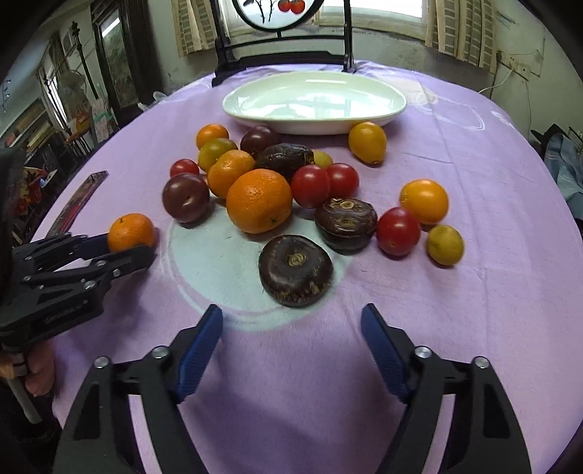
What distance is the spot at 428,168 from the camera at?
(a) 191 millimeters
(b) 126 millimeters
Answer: a
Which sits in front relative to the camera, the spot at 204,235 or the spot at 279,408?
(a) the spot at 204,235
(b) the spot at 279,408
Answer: b
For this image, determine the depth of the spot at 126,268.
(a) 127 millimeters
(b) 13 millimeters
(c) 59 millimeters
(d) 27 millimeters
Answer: a
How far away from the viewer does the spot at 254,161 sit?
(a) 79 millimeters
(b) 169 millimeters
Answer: b
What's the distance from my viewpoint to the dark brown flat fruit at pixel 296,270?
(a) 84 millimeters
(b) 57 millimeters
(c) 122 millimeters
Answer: c
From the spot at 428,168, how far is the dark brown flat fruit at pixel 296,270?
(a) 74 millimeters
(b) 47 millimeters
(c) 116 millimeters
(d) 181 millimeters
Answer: d
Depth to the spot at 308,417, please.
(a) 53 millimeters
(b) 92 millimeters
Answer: b
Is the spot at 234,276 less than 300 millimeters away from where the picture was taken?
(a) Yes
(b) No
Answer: a
